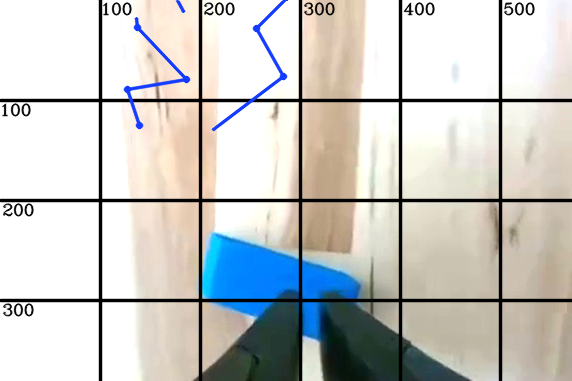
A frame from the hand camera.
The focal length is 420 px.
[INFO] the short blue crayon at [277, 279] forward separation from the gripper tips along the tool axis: 1.3 centimeters
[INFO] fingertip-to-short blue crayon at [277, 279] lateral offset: left 1.0 centimeters
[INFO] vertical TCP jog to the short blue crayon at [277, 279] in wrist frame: up 0.3 centimeters
